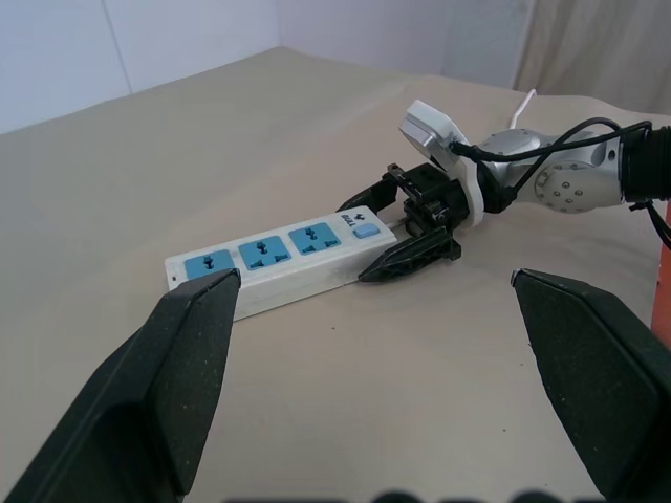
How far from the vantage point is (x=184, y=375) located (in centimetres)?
6.8

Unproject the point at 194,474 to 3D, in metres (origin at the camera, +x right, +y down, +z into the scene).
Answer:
(-0.025, 0.040, 0.073)

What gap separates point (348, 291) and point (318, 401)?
101 mm

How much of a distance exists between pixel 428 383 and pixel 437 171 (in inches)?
7.05

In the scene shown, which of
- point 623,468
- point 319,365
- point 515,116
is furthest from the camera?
point 515,116

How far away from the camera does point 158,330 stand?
6.8 centimetres

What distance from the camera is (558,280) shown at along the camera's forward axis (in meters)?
0.09

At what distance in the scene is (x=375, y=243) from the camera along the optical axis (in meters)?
0.34

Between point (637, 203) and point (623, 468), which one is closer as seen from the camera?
point (623, 468)

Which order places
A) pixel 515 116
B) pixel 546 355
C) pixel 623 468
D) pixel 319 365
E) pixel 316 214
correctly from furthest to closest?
1. pixel 515 116
2. pixel 316 214
3. pixel 319 365
4. pixel 546 355
5. pixel 623 468

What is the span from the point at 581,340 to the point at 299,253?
0.27 m

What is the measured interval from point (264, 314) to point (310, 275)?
47 millimetres

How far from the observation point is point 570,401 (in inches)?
3.11

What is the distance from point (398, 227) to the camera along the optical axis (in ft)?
1.31

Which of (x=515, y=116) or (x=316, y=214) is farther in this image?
(x=515, y=116)

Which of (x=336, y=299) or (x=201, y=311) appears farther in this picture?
(x=336, y=299)

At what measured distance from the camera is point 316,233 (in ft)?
1.15

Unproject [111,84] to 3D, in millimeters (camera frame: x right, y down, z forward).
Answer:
(-384, -286, 710)

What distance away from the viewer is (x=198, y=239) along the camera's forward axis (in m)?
0.40

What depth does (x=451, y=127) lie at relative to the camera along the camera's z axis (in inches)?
12.36

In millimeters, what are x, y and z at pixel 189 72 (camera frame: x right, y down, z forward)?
(-290, -353, 823)

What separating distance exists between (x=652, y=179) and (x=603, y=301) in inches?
12.35

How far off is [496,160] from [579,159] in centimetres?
7.1
